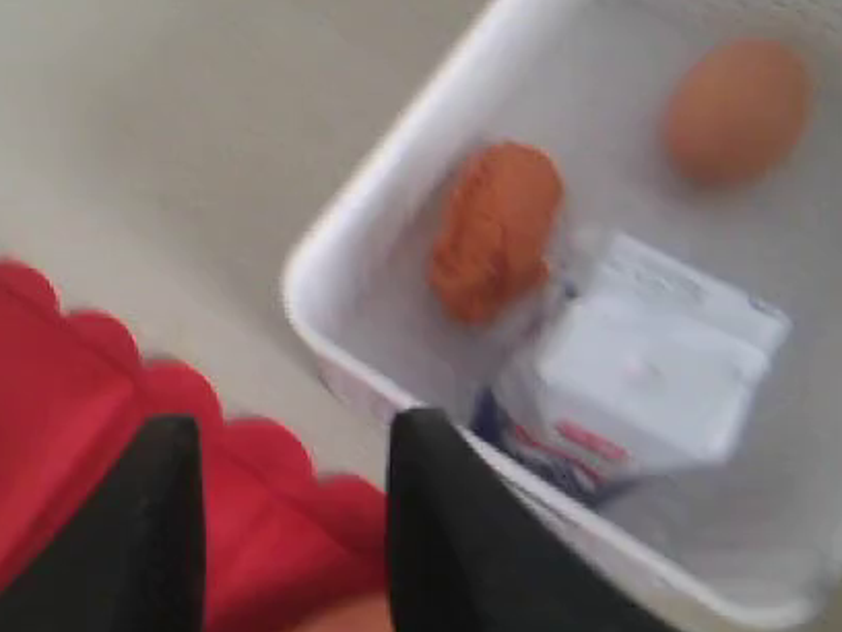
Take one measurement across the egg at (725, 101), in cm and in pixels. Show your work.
True size: about 4.3 cm
Edge pixels: (691, 67), (783, 159)
Size in the image = sqrt((783 - 691)^2 + (159 - 67)^2) = 130 px
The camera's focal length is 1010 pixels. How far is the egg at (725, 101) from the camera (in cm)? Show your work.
Distance from the camera = focal length * true size / size in the image = 1010 * 4.3 / 130 = 33.4 cm
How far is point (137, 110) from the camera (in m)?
0.395
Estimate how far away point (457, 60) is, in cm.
29.0
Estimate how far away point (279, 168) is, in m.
0.381
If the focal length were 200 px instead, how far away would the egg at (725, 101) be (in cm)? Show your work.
Distance from the camera = focal length * true size / size in the image = 200 * 4.3 / 130 = 6.6 cm
